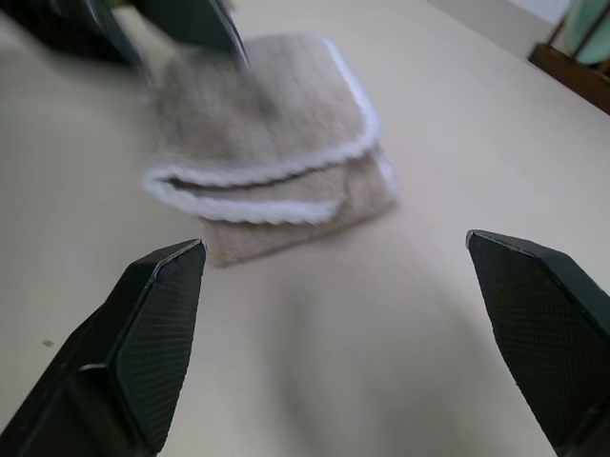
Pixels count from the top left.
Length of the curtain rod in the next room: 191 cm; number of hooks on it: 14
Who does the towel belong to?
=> I can't tell from the photo who owns the towel.
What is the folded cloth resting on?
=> A pale, flat surface
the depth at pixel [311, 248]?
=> It's about 18.9 centimeters away.
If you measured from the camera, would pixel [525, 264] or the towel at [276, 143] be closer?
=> It's pixel [525, 264].
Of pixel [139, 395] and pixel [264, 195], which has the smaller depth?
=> The nearer one is pixel [139, 395].
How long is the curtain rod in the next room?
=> The curtain rod in the next room is 191 cm long.
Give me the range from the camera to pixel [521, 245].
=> Somewhere near 8.3 centimeters.
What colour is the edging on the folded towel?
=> White
